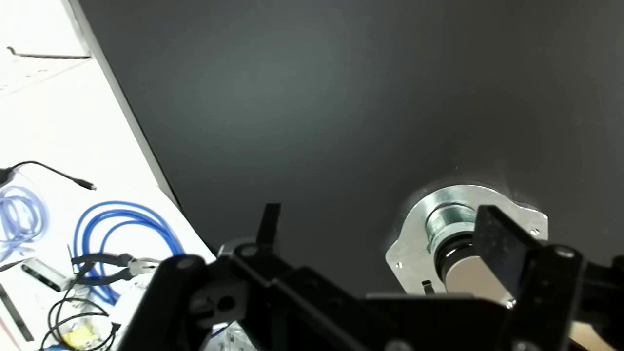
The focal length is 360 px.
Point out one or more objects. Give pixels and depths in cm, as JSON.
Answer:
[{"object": "silver flange plate", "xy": [414, 239], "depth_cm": 44.0}]

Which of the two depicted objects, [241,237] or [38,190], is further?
[38,190]

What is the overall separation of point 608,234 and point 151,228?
602 millimetres

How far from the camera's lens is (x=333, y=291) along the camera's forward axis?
0.291ft

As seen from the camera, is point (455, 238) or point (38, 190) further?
point (38, 190)

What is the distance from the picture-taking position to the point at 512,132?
400 mm

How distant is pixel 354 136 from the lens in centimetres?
43.4

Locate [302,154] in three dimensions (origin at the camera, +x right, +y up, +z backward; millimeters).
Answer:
(-15, 28, -454)

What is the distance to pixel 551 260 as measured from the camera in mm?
110

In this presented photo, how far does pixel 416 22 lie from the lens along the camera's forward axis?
385 millimetres

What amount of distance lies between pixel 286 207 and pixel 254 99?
0.148m

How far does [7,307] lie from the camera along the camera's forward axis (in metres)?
0.656

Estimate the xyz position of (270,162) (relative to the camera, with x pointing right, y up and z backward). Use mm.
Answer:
(-56, 20, -465)

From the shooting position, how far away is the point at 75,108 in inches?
19.72

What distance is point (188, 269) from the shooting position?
103 millimetres

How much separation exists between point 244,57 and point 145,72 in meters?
0.138

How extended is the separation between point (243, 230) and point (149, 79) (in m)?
0.236

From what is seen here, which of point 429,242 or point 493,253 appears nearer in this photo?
point 493,253
